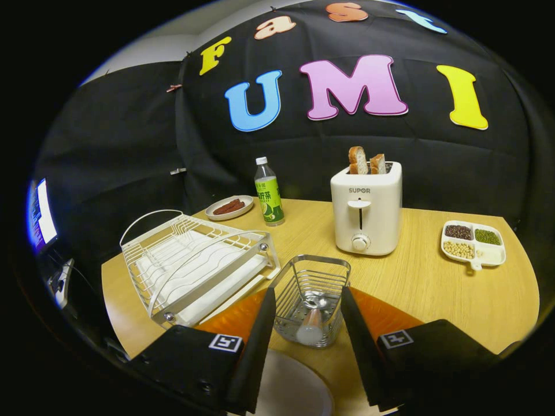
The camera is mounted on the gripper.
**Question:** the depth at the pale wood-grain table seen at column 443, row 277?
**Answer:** 20 cm

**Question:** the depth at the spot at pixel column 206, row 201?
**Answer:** 115 cm

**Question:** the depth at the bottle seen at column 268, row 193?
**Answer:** 50 cm

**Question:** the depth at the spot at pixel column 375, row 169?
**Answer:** 31 cm

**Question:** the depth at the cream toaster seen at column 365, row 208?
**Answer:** 27 cm

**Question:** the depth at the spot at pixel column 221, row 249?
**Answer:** 43 cm

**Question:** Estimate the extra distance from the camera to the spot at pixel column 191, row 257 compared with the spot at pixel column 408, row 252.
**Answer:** 12 cm

